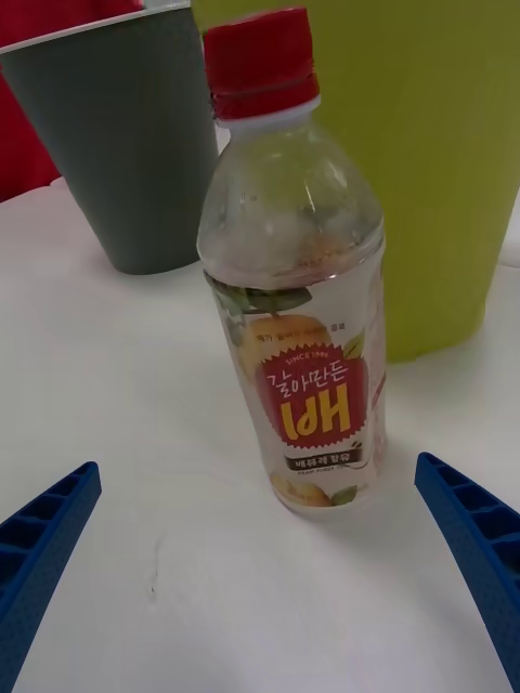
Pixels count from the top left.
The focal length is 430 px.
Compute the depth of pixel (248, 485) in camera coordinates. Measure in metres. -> Roughly 0.242 m.
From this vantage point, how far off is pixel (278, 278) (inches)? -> 5.2 in from the camera.
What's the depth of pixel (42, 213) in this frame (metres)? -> Depth: 0.770 m.
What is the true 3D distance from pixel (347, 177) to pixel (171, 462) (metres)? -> Approximately 0.199 m.
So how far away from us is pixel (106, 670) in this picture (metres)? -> Depth: 0.176 m.
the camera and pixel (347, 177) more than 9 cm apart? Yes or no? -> Yes.
